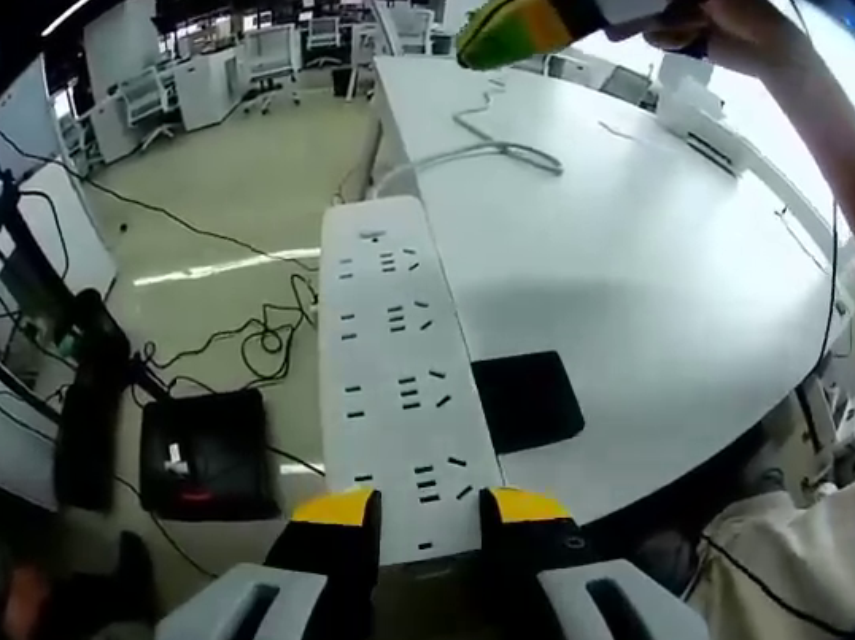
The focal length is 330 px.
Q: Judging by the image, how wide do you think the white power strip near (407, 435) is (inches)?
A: 2.8
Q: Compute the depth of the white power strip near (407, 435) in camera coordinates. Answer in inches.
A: 5.4
